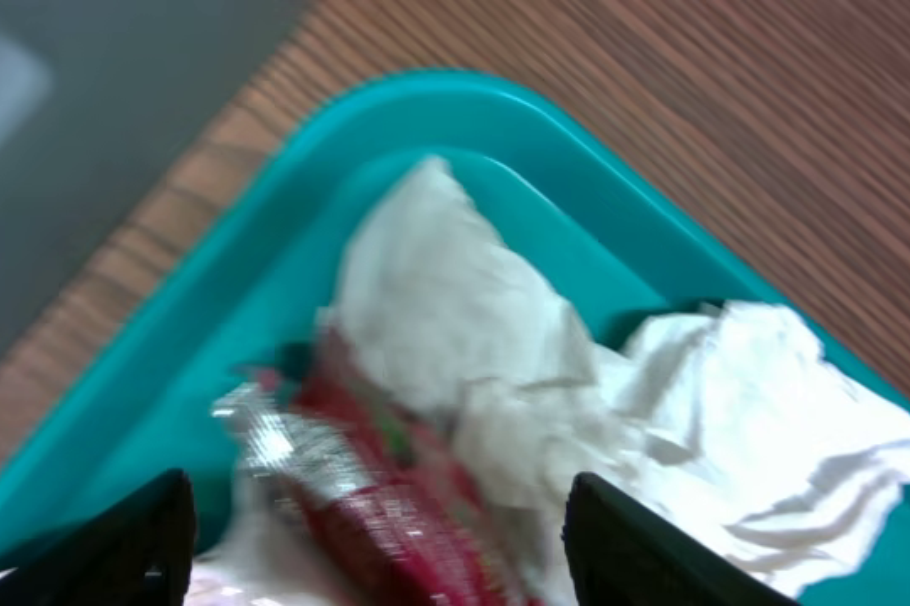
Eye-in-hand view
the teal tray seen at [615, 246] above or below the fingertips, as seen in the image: Above
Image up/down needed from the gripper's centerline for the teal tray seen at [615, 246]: Up
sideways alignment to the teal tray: Right by 0.064 meters
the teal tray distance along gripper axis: 0.069 meters
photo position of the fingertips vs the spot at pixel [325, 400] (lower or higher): Lower
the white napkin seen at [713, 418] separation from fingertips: 0.086 meters
